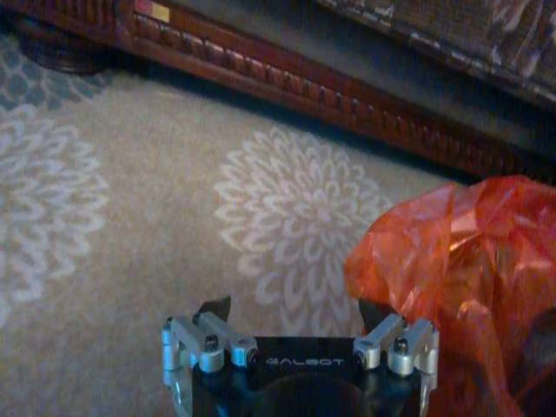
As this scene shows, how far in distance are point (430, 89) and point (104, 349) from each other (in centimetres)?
71.3

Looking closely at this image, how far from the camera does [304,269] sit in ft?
1.618

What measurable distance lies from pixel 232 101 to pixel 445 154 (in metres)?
0.550

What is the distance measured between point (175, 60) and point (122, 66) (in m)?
0.173

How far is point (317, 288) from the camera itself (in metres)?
0.482

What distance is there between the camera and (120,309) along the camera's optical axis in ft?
1.164

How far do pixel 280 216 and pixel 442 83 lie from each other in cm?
44.2

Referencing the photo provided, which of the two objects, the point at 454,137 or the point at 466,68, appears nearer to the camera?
the point at 466,68

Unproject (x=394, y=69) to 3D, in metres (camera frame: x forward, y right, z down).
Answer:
(0.609, 0.245, -0.233)

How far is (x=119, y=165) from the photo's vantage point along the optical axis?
47.6 cm

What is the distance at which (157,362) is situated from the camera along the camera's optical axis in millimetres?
337

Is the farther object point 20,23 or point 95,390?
point 20,23

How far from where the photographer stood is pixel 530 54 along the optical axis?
1.684 ft

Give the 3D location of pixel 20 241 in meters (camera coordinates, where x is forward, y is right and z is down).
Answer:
(0.360, -0.337, 0.027)

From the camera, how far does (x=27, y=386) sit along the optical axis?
28.8 cm

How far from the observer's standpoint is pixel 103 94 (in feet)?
1.823

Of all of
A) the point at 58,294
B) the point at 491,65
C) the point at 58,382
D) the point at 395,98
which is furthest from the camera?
the point at 395,98

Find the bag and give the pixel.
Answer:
(460, 278)
